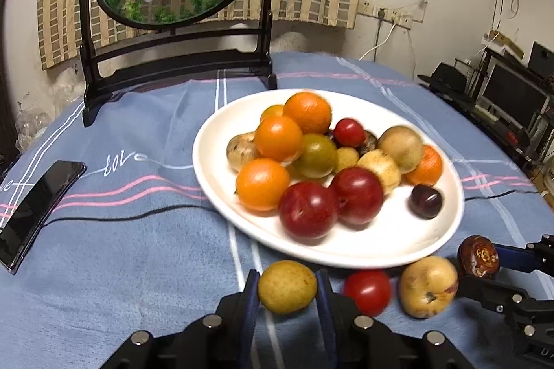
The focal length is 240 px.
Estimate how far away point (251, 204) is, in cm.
16.4
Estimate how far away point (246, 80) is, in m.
0.407
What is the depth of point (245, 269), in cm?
15.2
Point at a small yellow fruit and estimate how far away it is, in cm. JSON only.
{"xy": [287, 286], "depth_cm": 10.4}
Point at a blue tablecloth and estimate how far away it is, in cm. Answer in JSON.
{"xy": [129, 272], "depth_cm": 13.8}
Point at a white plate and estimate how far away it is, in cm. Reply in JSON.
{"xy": [450, 217], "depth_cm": 16.5}
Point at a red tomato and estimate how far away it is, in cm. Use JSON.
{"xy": [367, 291], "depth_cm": 12.4}
